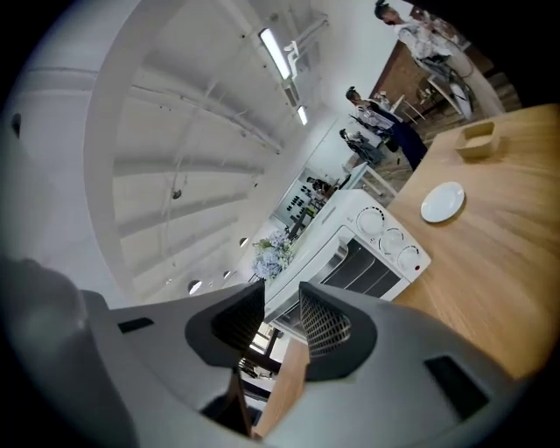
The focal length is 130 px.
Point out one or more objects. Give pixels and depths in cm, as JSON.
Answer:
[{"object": "oven", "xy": [359, 248], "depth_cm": 23.3}]

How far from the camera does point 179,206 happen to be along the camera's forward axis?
3090mm

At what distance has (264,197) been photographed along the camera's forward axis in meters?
6.379

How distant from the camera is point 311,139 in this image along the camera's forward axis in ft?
16.791

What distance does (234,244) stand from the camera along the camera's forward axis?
730.2cm

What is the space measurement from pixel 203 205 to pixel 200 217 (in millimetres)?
568

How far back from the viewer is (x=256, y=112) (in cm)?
287.0

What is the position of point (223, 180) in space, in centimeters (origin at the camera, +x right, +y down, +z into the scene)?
(-200.3, -130.3, 412.7)

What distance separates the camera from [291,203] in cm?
665.2

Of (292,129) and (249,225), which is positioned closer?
(292,129)

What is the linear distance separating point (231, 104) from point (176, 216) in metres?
3.117

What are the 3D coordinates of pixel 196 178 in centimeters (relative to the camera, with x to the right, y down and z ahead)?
(-209.2, -99.8, 277.6)

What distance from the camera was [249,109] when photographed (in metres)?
2.629

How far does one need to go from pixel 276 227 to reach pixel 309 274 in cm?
668.6

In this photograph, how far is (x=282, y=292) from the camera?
0.948ft

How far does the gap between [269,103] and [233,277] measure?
357.42 inches

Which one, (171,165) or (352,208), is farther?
(171,165)

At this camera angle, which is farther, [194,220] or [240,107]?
[194,220]
